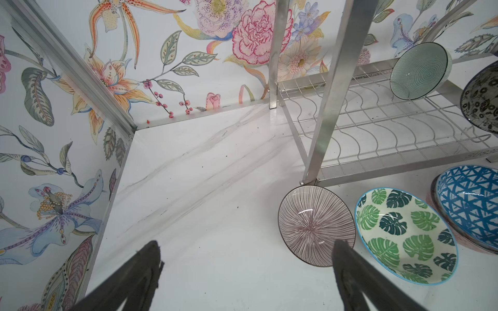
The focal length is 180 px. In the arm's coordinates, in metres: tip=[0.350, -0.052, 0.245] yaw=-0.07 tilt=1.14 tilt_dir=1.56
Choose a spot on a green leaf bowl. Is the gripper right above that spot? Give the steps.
Green leaf bowl: pixel (407, 237)
Going straight down, the gripper lands at: (263, 282)
Gap right in the image ≈ 0.237 m
Gap up in the image ≈ 0.053 m
Image right, in the arm's axes = (cos(yaw), sin(yaw)) = (cos(-0.07), sin(-0.07)) = (0.998, -0.070)
Image up, in the arm's axes = (-sin(yaw), cos(yaw)) = (0.070, 0.998)
Move = gap right * image right + gap up * image up = 0.237 * (0.998, -0.070) + 0.053 * (0.070, 0.998) = (0.240, 0.036) m
New position = tip + move = (0.350, -0.052) + (0.240, 0.036) = (0.590, -0.016) m
Length of the move = sqrt(0.240^2 + 0.036^2) = 0.243 m
Lined up (within 0.02 m)? 0.243 >= 0.02, so no
